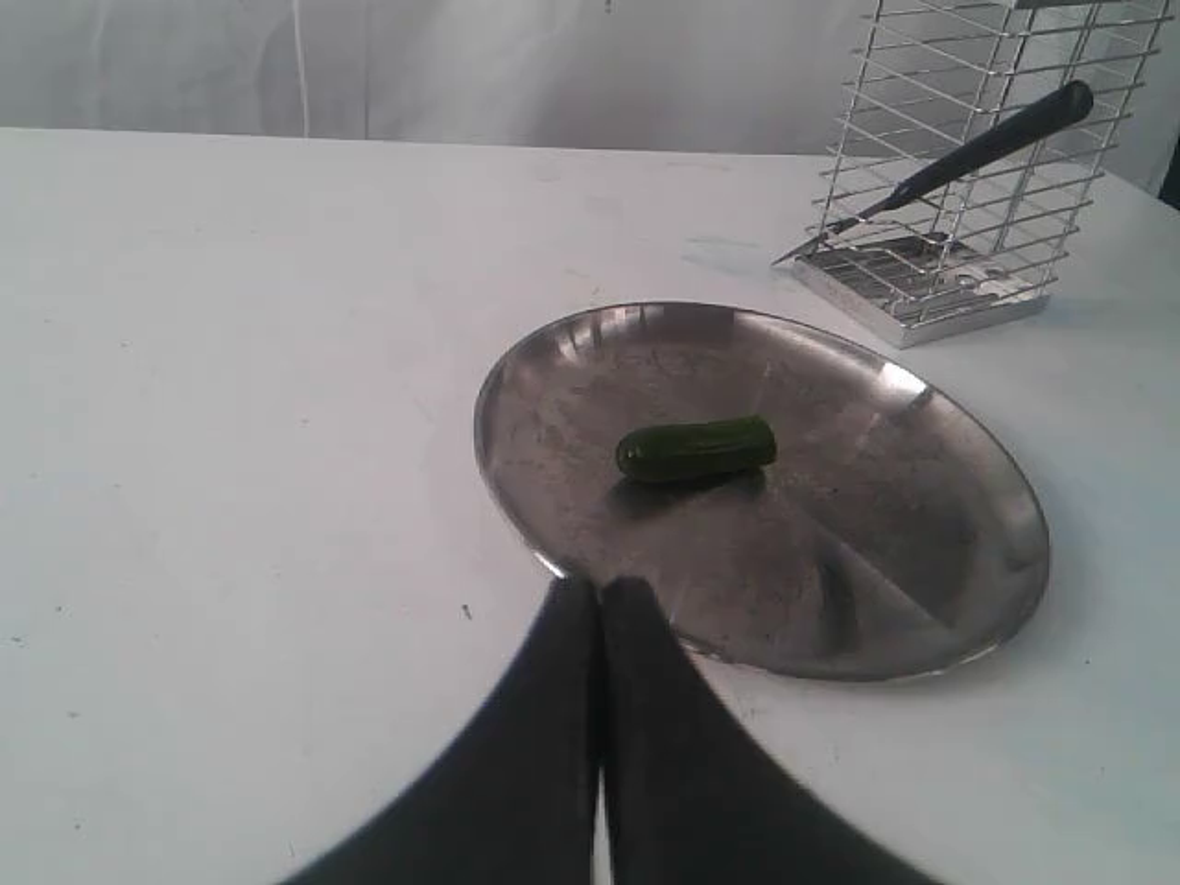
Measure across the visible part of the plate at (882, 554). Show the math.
Physical size ≈ 25.3 cm
Edge pixels: (501, 358), (1026, 620)
Apparent size = sqrt((1026 - 501)^2 + (620 - 358)^2) = 587 px
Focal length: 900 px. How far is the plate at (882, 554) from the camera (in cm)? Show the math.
Distance from the camera = focal length * physical size / apparent size = 900 * 25.3 / 587 = 38.8 cm
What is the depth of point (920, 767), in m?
0.30
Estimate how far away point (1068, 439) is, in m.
0.50
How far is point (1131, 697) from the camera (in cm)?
34.6
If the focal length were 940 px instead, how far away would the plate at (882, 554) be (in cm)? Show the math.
Distance from the camera = focal length * physical size / apparent size = 940 * 25.3 / 587 = 40.5 cm
